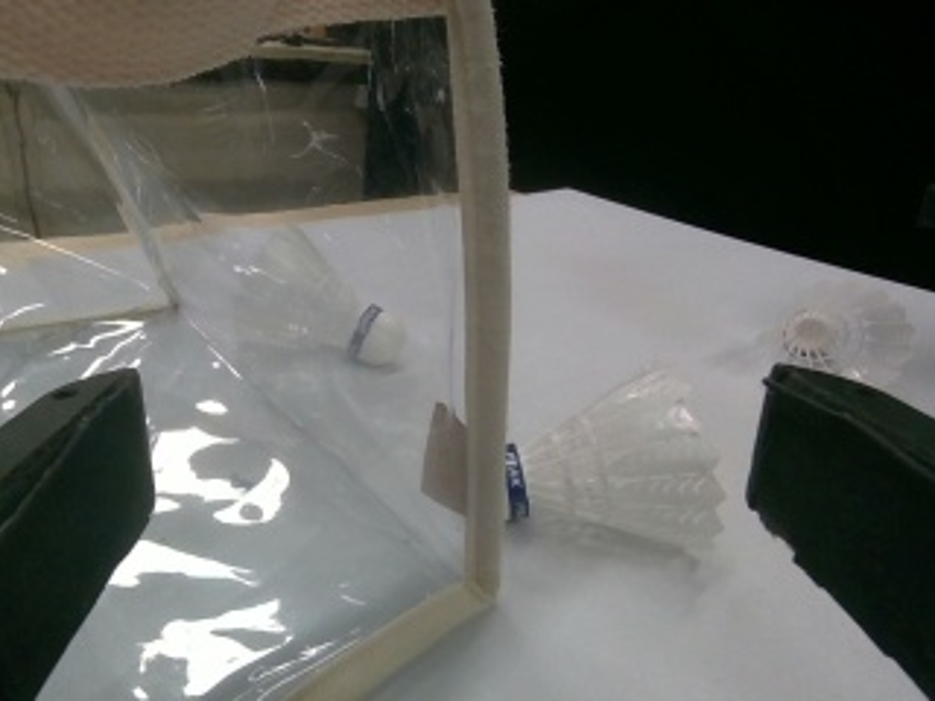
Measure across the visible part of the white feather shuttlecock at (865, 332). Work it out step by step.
Actual size ≈ 6.8 cm
Edge pixels: (786, 313), (910, 344)
Apparent size = sqrt((910 - 786)^2 + (344 - 313)^2) = 128 px
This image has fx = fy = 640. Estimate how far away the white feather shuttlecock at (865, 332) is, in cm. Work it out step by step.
Depth = focal length * actual size / apparent size = 640 * 6.8 / 128 = 34.0 cm
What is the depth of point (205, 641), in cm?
17.5
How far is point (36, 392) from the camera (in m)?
0.271
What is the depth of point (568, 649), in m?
0.180
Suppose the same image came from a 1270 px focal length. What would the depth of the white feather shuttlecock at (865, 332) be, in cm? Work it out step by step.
Depth = focal length * actual size / apparent size = 1270 * 6.8 / 128 = 67.5 cm
